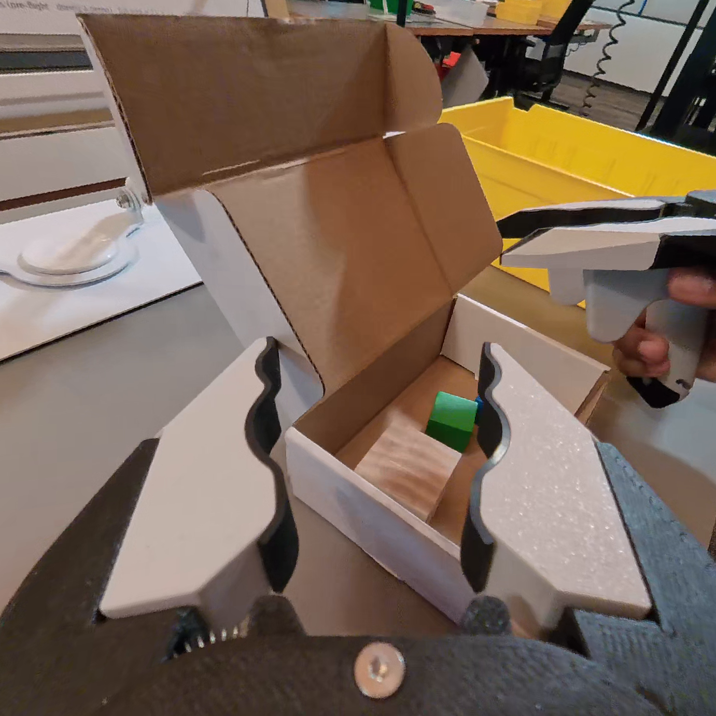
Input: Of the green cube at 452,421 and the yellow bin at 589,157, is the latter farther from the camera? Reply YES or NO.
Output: YES
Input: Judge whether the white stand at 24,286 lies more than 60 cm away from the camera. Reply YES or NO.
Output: NO
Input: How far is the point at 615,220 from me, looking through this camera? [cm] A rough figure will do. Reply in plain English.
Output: It's 23 cm away.
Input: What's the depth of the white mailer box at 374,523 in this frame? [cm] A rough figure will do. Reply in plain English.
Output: It's about 17 cm away.
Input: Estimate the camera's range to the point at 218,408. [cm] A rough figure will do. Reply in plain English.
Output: It's about 10 cm away.
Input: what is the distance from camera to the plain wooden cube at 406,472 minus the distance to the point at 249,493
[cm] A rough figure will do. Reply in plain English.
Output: 13 cm farther.
